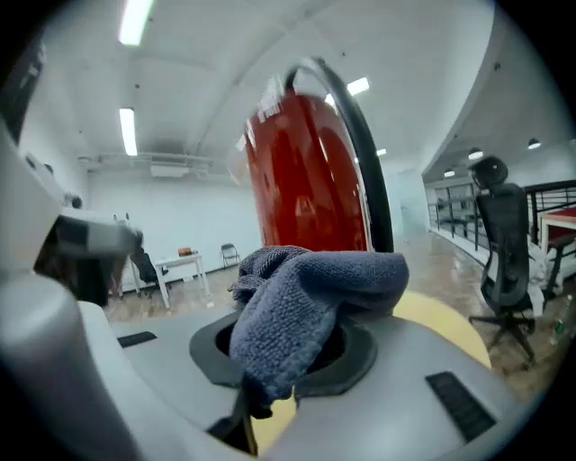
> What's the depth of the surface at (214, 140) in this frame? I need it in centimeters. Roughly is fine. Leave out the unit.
316
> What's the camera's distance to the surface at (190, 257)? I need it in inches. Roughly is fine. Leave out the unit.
83
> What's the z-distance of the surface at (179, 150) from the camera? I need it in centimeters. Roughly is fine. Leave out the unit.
281
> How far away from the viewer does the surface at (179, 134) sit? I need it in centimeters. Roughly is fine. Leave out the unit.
229
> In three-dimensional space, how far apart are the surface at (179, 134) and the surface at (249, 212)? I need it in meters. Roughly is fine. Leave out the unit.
3.23
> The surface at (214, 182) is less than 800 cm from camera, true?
Yes.
